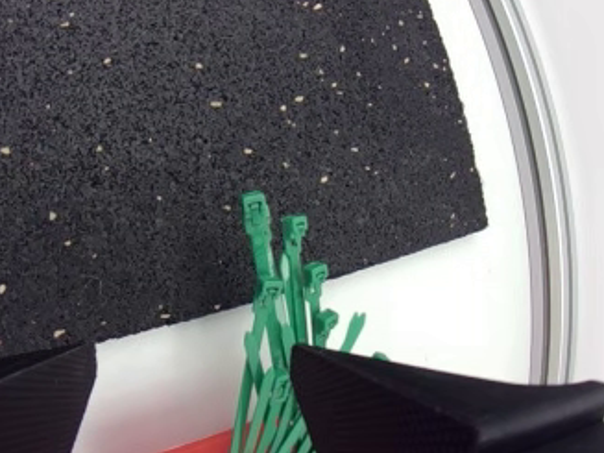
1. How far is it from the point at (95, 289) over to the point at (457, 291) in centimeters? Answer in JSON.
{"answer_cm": 26}
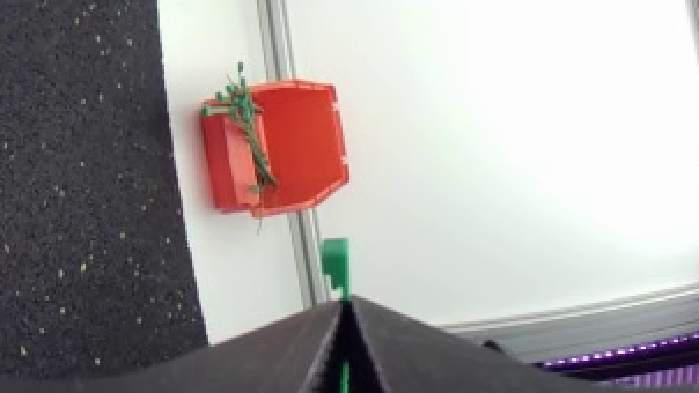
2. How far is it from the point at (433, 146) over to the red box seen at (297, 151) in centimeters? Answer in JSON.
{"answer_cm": 23}
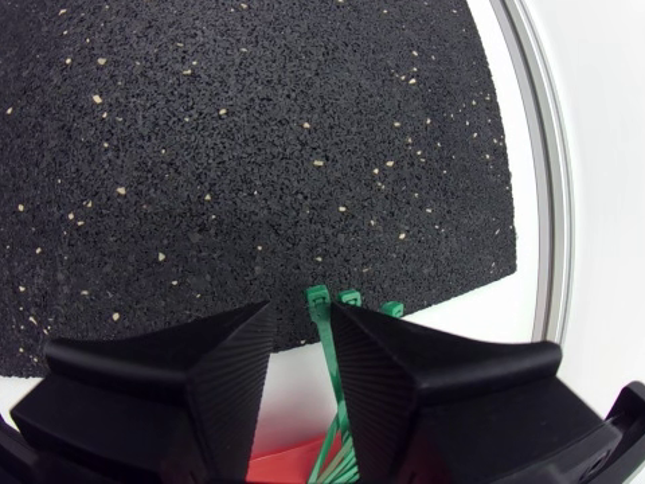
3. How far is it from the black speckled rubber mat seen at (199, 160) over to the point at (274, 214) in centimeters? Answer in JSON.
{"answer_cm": 5}
